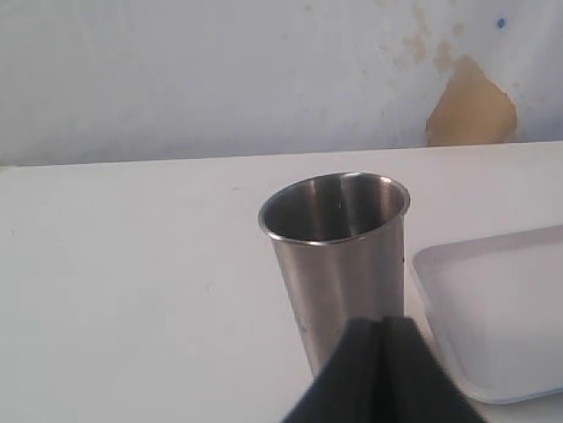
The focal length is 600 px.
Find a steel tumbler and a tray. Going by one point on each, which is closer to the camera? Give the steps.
Steel tumbler: pixel (336, 261), depth ≈ 30.5 cm
Tray: pixel (518, 329), depth ≈ 40.6 cm
Comparison: 30.5 < 40.6
Closer: steel tumbler
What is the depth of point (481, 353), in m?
0.387
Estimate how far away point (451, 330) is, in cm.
40.9
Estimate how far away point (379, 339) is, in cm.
10.4
